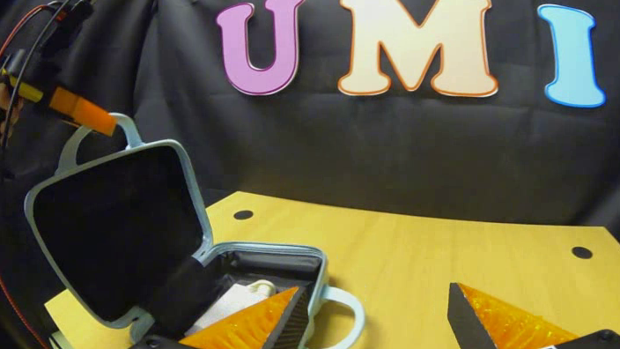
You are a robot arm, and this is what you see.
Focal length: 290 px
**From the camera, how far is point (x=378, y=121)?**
About 62.6 centimeters

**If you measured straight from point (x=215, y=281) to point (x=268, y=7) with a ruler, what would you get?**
About 72.7 centimeters

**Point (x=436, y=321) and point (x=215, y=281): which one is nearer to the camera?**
Point (x=436, y=321)

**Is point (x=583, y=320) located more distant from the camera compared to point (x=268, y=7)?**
No

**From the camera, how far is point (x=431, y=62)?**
About 53.5 centimeters

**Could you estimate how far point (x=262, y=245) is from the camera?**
About 47.7 centimeters

